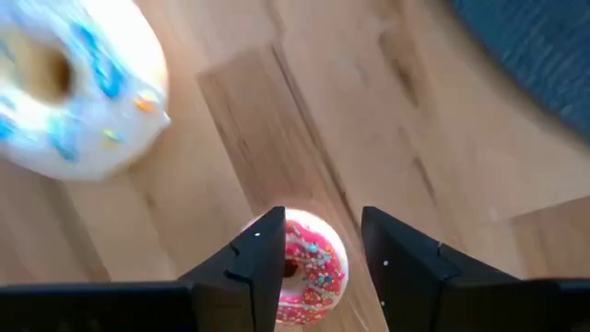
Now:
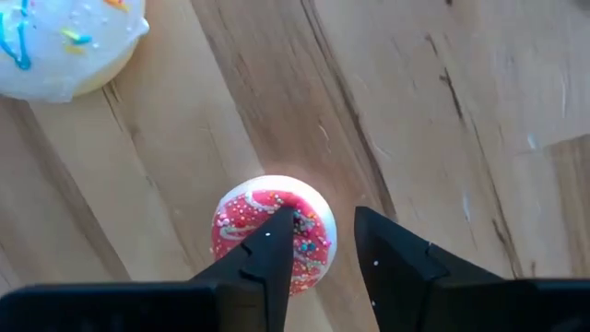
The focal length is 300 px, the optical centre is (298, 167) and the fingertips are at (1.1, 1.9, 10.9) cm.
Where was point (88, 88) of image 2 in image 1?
[116, 169]
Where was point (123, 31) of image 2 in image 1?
[150, 127]
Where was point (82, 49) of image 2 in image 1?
[117, 144]
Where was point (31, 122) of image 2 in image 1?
[63, 195]
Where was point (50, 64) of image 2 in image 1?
[89, 154]
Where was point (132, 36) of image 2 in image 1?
[155, 129]
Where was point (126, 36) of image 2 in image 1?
[151, 130]
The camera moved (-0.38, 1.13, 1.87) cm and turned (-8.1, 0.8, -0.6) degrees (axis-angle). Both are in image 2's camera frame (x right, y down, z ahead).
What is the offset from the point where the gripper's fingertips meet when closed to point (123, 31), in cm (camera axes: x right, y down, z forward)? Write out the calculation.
Same point in image 1: (150, 127)
Lens distortion: small
Without the rotation = (150, 127) rotated by (8.1, -0.8, 0.6) degrees = (141, 81)
Shift in y = 81 - 31 = 50 px
Pixels from centre = 81 - 167 = -86 px
Depth = (focal length × move down - pixels from centre × move ahead) / shift = (300 × 1.13 - (-86) × 1.87) / 50 = (339 - (-160.82)) / 50 = 499.82 / 50 = 10.0 cm
Right of the camera = (x - centre x) × depth / focal length = (123 - 298) × 10.0 / 300 = -5.8 cm
Down from the camera = (y - centre y) × depth / focal length = (31 - 167) × 10.0 / 300 = -4.5 cm
Offset = (right, down, depth) - fingertips = (-5.8, -4.5, 10.0) - (1.1, 1.9, 10.9) = (-6.9, -6.4, -0.9) cm
If I closed now, would that point be between the fingertips? no
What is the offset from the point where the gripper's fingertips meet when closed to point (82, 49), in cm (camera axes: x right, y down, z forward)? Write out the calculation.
Same point in image 1: (117, 144)
Lens distortion: small
Without the rotation = (117, 144) rotated by (8.1, -0.8, 0.6) degrees = (108, 98)
Shift in y = 98 - 49 = 49 px
Pixels from centre = 98 - 167 = -69 px
Depth = (focal length × move down - pixels from centre × move ahead) / shift = (300 × 1.13 - (-69) × 1.87) / 49 = (339 - (-129.03)) / 49 = 468.03 / 49 = 9.6 cm
Right of the camera = (x - centre x) × depth / focal length = (82 - 298) × 9.6 / 300 = -6.9 cm
Down from the camera = (y - centre y) × depth / focal length = (49 - 167) × 9.6 / 300 = -3.8 cm
Offset = (right, down, depth) - fingertips = (-6.9, -3.8, 9.6) - (1.1, 1.9, 10.9) = (-8.0, -5.7, -1.3) cm
If I closed now, would that point be between the fingertips? no
